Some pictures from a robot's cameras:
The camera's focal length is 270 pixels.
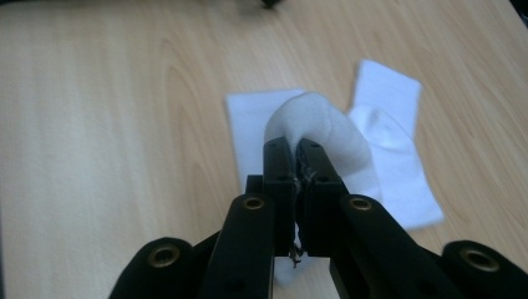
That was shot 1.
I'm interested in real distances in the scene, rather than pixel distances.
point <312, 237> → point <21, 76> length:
241 millimeters
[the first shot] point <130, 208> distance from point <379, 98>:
244 millimeters
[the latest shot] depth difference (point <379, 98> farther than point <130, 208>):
82 millimeters
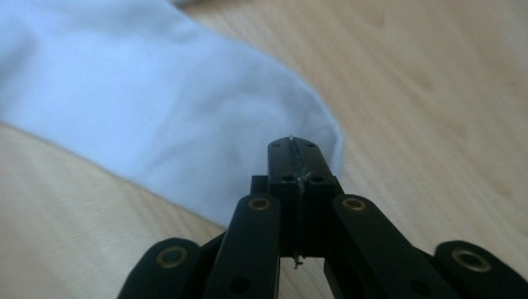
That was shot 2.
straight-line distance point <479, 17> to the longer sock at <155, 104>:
224 millimeters
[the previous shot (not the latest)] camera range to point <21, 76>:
200 millimeters
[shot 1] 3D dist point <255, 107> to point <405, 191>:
155 millimeters
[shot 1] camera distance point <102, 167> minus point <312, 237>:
113 millimeters
